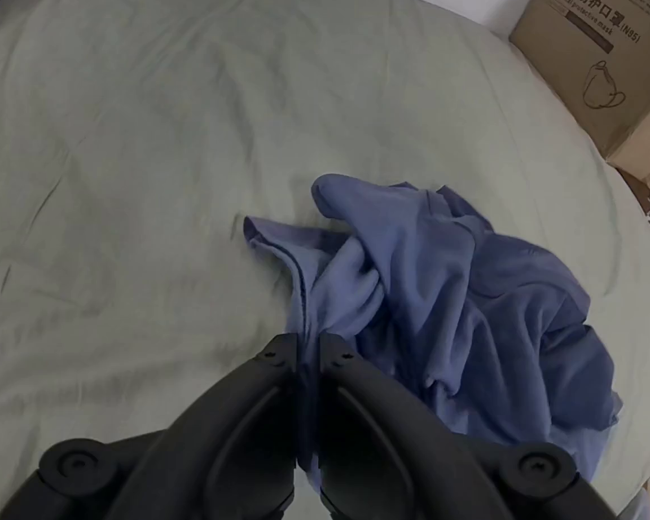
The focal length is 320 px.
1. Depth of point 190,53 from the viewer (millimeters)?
297 millimeters.
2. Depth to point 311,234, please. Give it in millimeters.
221 millimeters.
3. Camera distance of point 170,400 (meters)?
0.161 meters.
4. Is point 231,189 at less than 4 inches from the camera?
No.
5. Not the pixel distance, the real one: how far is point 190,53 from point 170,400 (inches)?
14.0 inches.
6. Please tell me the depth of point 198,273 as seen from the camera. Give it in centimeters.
19.9 centimeters.
